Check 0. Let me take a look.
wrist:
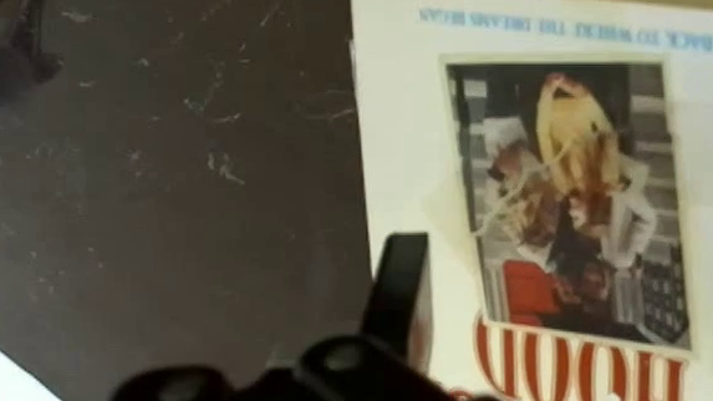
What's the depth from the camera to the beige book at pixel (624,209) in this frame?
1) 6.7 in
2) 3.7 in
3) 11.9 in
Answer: 1
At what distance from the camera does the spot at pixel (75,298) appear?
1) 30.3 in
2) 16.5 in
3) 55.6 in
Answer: 2
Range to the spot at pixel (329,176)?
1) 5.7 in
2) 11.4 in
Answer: 2
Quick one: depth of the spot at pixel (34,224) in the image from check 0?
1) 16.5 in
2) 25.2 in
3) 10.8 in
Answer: 1
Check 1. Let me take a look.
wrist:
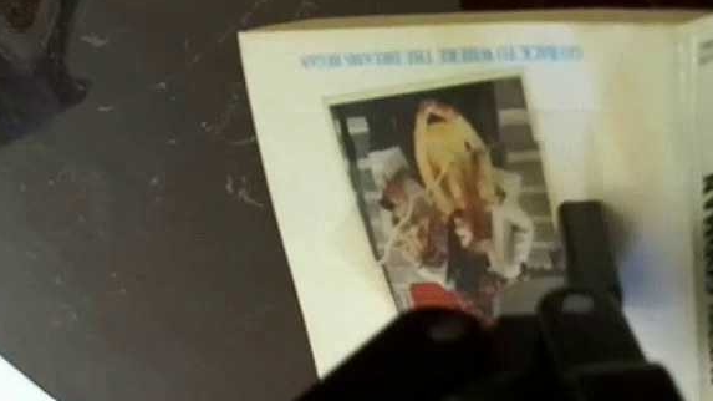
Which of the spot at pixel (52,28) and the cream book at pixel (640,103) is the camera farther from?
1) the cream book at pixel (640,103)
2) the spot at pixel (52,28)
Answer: 2
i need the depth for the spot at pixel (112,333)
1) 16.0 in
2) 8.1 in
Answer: 1
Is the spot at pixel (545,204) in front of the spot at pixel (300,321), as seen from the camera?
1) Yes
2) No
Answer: 1
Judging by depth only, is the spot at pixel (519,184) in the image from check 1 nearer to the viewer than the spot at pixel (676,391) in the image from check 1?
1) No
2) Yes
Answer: 1
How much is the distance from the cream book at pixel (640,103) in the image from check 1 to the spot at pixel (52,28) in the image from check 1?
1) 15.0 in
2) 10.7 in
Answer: 2
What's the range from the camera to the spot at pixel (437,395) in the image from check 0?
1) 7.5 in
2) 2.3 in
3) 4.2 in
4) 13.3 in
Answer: 3
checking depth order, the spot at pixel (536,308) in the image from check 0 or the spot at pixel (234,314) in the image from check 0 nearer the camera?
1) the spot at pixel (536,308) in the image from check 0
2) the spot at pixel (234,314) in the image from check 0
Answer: 1
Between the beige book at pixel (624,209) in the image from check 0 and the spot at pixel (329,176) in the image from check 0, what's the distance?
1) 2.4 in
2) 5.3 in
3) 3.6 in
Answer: 2
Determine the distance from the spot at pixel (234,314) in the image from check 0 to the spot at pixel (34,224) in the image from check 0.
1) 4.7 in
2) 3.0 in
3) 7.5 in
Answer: 1
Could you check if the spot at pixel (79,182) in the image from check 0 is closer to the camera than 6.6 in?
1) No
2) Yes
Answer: 1
